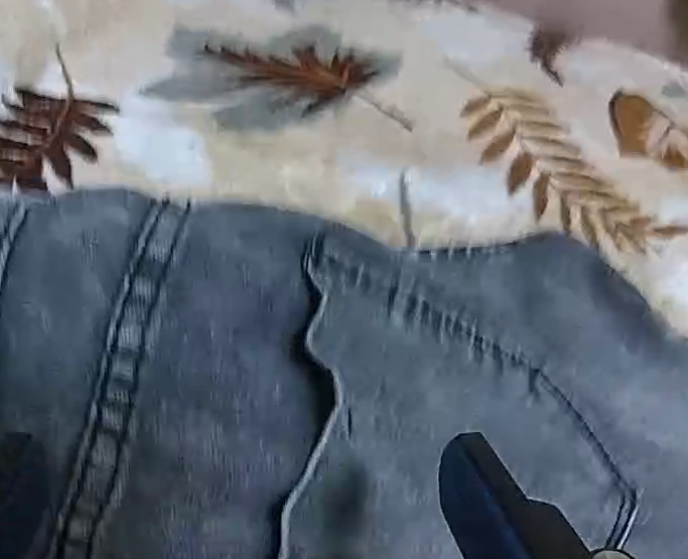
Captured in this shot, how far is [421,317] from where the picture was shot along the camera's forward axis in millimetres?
190

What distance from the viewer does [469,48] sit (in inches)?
17.20

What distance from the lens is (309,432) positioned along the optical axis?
14.9 centimetres

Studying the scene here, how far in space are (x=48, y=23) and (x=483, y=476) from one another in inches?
11.64

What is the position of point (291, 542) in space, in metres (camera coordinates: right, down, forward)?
(-0.010, 0.059, 0.131)

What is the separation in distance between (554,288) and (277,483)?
0.477ft

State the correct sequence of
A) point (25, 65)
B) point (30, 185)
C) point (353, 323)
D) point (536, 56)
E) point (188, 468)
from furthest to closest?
1. point (536, 56)
2. point (25, 65)
3. point (30, 185)
4. point (353, 323)
5. point (188, 468)

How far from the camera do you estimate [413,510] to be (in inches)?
5.92

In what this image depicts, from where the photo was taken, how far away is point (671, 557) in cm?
17.2

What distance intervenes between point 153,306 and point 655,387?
187 millimetres

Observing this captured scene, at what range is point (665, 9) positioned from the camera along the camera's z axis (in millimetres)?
569

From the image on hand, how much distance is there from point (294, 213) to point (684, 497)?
0.171 meters

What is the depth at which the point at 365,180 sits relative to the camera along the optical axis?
27.8 centimetres

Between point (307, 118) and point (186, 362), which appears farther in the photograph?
point (307, 118)

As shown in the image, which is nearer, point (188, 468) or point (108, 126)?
point (188, 468)

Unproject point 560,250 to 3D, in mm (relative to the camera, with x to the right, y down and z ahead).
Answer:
(93, -12, 254)

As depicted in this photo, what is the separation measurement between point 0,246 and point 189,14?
271 mm

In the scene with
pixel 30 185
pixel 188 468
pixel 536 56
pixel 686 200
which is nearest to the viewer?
pixel 188 468

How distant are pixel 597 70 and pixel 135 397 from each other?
507mm

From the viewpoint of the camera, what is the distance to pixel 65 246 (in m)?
0.150

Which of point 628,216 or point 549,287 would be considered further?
point 628,216

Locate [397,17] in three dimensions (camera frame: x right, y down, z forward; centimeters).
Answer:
(4.6, -19.7, 44.1)

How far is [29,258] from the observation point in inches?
5.71
